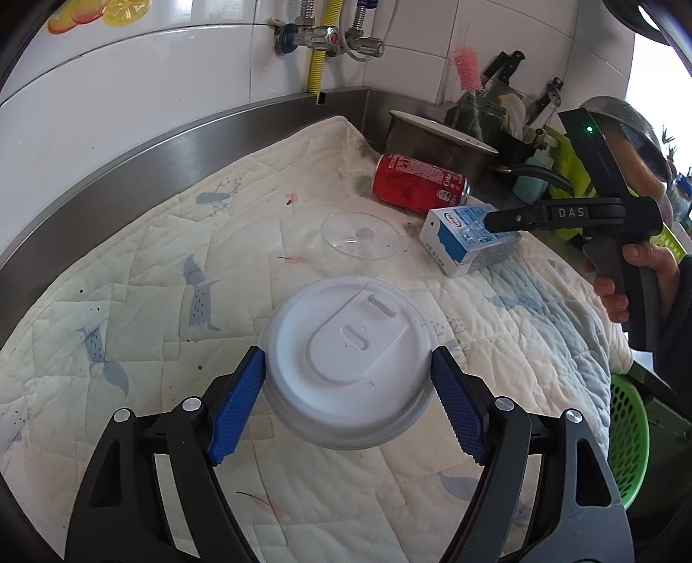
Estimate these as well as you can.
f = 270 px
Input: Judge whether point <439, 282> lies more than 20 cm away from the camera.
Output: Yep.
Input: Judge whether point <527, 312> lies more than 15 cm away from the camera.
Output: Yep.
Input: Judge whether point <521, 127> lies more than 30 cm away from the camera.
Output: Yep.
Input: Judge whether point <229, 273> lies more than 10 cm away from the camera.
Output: Yep.
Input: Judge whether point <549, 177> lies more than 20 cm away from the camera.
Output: Yep.
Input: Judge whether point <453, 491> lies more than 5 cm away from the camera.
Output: Yep.
